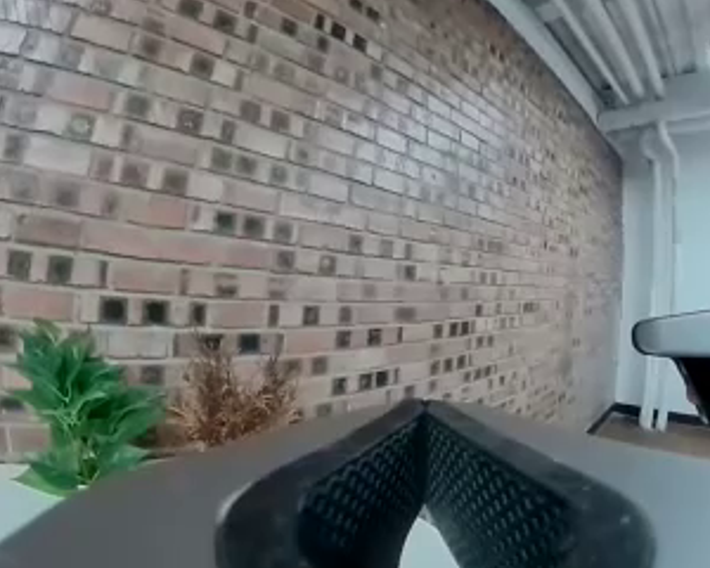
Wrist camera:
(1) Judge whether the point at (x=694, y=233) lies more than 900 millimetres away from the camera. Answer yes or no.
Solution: yes
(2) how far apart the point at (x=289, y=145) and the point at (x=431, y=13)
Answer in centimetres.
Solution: 76.0 centimetres
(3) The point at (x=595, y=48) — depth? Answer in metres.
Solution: 1.426 metres
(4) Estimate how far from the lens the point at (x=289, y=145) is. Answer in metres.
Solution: 0.761 metres
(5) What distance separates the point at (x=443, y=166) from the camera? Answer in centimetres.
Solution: 107.1 centimetres
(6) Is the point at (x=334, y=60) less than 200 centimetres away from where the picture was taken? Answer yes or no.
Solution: yes
